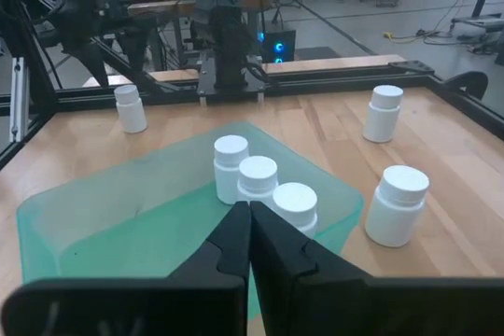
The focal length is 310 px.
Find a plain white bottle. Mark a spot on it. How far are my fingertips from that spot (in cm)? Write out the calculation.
Where the fingertips would meet: pixel (252, 220), depth ≈ 10.9 cm
Plain white bottle: pixel (397, 206), depth ≈ 26.2 cm
Ahead = object depth - fingertip depth = 26.2 - 10.9 = 15.3 cm
Right of the fingertips ≈ 14.0 cm
Down from the fingertips ≈ 1.4 cm
Distance = √(ahead² + right² + down²) = √(15.3² + 14.0² + 1.4²) = 20.8 cm
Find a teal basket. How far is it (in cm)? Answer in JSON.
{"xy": [119, 224], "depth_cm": 33.7}
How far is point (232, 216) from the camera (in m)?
0.092
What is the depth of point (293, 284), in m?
0.065
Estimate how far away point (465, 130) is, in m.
0.443
